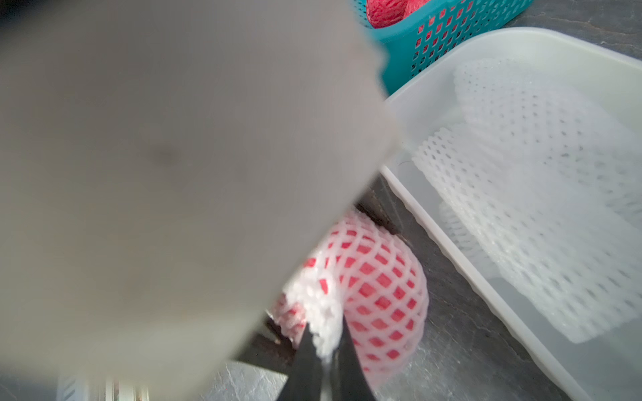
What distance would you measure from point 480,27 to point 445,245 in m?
0.235

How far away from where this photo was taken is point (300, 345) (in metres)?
0.069

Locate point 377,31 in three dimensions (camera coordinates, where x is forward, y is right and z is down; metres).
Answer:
(0.174, 0.042, -0.117)

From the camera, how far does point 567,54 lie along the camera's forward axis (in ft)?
0.529

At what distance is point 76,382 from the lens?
0.264 meters

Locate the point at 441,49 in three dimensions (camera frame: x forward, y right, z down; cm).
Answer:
(22.4, 11.8, -13.5)

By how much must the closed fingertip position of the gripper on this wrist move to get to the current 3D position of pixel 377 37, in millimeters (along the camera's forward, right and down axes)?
(77, 41, -162)

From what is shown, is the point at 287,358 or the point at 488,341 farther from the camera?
the point at 488,341

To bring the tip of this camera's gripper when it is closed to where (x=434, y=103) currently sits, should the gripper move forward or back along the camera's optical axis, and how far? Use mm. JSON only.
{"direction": "forward", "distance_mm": 114}

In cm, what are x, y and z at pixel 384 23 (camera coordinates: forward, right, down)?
(28.8, 7.9, -20.4)

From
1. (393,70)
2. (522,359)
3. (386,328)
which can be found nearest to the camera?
(386,328)

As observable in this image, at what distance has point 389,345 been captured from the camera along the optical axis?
88mm

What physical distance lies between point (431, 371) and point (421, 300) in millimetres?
111

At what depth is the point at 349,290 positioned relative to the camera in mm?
86

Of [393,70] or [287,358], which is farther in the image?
[393,70]

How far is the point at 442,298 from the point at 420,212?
8.4 centimetres

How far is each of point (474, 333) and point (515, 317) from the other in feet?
0.241

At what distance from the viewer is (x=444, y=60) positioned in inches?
7.48

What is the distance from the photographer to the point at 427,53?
217mm

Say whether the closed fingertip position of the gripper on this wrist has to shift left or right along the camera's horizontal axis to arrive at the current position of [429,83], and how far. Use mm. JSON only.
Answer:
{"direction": "right", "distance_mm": 92}

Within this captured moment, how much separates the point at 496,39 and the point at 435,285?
0.196m

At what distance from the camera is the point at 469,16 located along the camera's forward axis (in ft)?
0.675

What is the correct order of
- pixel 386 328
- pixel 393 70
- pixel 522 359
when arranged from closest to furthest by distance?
1. pixel 386 328
2. pixel 522 359
3. pixel 393 70

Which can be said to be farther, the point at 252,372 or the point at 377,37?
the point at 252,372

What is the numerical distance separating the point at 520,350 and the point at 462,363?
0.038 meters

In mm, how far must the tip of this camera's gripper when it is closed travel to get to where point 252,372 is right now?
167

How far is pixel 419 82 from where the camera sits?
0.192 metres
